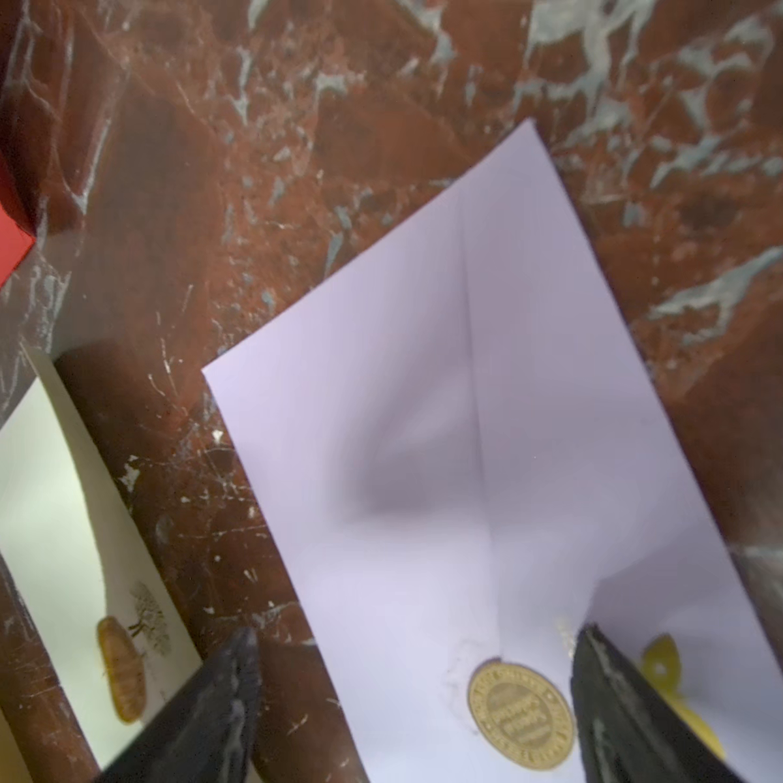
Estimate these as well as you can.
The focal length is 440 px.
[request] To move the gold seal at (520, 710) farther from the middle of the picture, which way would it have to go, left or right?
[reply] Right
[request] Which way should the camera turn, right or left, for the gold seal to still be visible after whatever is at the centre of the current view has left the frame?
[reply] Right
